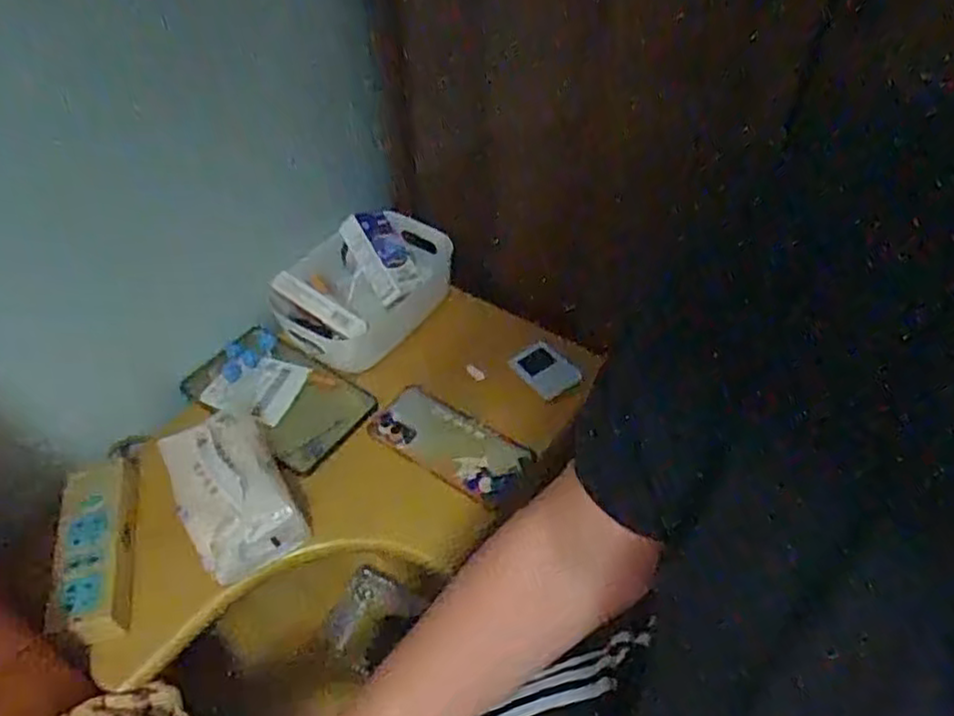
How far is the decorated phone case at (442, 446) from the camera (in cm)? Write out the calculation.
Edges: (388, 404), (516, 479)
Physical size: about 15.1 cm
Apparent size = sqrt((516 - 388)^2 + (479 - 404)^2) = 148 px
Focal length: about 700 px
Distance from the camera = focal length * physical size / apparent size = 700 * 15.1 / 148 = 71.4 cm
